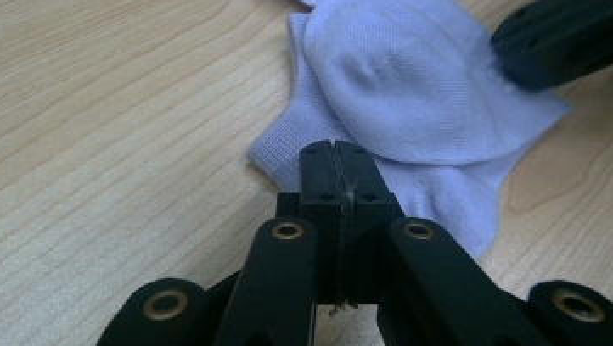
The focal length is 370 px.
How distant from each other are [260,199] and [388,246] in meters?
0.052

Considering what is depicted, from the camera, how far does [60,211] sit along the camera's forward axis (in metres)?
0.104

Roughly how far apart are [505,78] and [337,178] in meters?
0.085

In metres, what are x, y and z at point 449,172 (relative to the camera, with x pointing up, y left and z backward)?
(0.000, -0.040, -0.103)

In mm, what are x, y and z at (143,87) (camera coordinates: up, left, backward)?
(30, 57, -125)

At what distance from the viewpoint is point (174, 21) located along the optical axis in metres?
0.140

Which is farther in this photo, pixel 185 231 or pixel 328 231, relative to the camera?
pixel 185 231

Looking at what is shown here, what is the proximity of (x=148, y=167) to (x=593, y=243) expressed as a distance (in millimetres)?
142

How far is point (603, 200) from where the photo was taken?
127 millimetres

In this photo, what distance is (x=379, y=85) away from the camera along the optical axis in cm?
12.0

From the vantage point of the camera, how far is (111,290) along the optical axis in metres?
0.097

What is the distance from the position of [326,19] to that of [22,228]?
0.111 metres

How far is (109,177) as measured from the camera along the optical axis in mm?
110

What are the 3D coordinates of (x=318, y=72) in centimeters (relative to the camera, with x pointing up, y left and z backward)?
(3.1, -0.4, -11.4)

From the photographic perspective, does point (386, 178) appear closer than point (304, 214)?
No

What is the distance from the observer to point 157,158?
0.114 metres

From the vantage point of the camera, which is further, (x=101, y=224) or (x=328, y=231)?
(x=101, y=224)

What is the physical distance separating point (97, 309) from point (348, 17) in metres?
0.109

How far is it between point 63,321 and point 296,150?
0.074 metres

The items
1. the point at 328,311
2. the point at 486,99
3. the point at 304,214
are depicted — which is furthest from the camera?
the point at 486,99

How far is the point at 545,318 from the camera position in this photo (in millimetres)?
55

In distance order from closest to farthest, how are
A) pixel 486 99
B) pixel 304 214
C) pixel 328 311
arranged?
pixel 304 214 < pixel 328 311 < pixel 486 99

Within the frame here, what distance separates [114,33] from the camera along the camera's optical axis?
134mm
